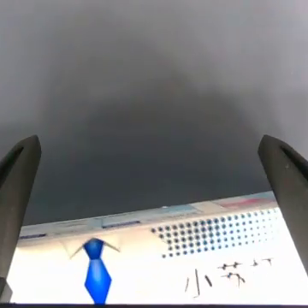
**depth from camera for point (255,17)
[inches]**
Approximately 6.5 inches.

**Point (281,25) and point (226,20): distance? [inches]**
About 1.3 inches.

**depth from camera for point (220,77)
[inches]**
Roughly 6.7 inches.

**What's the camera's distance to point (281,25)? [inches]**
Maybe 6.6 inches.

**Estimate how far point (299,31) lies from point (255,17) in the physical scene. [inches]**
It's about 1.1 inches.

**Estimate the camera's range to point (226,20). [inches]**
Point (226,20) sits about 6.4 inches away.

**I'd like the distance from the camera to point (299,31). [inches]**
The camera is 6.7 inches from point (299,31).

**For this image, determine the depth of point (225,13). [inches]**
Around 6.4 inches.

